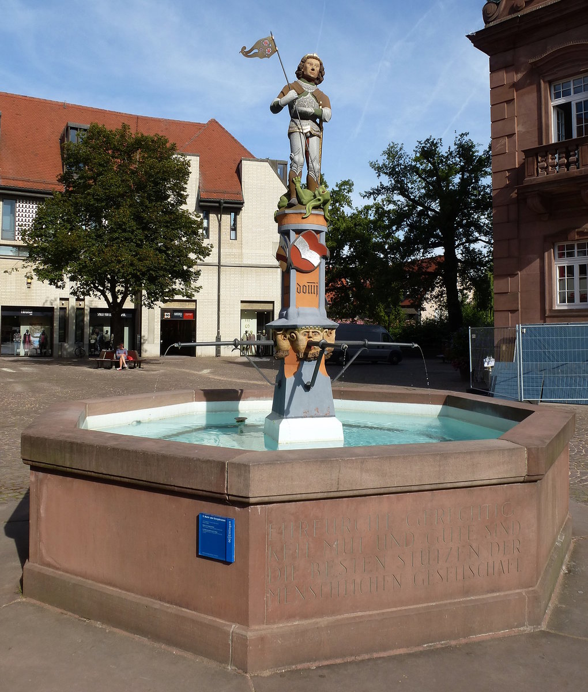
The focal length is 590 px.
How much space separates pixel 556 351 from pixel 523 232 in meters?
4.35

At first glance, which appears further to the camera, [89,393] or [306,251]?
[89,393]

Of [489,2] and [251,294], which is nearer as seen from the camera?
[489,2]

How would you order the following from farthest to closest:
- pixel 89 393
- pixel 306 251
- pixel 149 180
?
pixel 149 180
pixel 89 393
pixel 306 251

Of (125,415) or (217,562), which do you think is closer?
(217,562)

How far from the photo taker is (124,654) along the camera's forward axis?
11.3 feet

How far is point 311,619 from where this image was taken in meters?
3.43

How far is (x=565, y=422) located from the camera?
502 centimetres

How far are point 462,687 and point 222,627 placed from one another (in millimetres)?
1338

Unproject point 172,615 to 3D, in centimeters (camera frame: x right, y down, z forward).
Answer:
(-73, 162, 355)

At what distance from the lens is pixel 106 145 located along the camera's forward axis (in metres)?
28.8

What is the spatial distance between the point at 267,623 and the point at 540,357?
15.0 metres

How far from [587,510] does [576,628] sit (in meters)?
3.05

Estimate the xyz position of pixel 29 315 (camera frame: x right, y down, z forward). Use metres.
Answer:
(-17.22, -2.01, 38.44)

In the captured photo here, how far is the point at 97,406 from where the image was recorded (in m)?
6.45

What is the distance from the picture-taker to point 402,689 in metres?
3.13

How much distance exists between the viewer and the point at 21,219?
37500mm

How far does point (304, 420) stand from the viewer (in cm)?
643

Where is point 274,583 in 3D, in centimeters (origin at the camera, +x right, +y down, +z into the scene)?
(-11, 136, 338)

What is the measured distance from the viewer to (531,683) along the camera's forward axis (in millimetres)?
3195

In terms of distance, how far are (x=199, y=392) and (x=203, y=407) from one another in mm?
231

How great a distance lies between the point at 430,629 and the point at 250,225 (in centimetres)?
3971

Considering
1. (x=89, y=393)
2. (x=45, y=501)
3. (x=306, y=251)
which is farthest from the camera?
(x=89, y=393)
